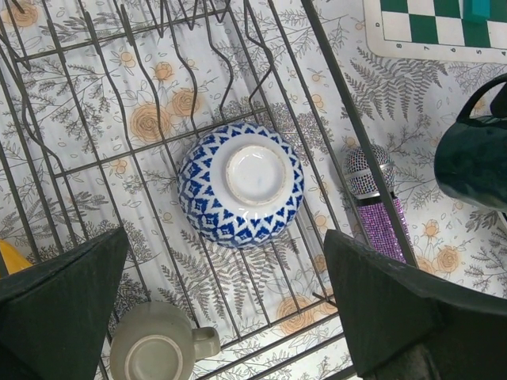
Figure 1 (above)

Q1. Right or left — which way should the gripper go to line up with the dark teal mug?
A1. right

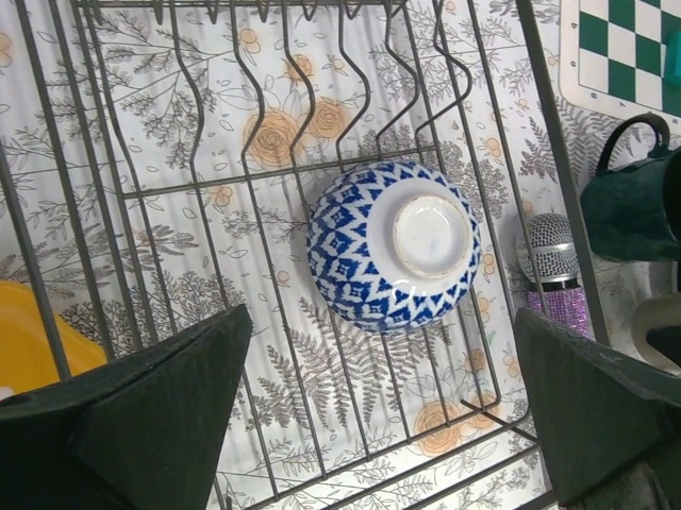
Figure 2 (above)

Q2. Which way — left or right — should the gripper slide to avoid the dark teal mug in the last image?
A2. left

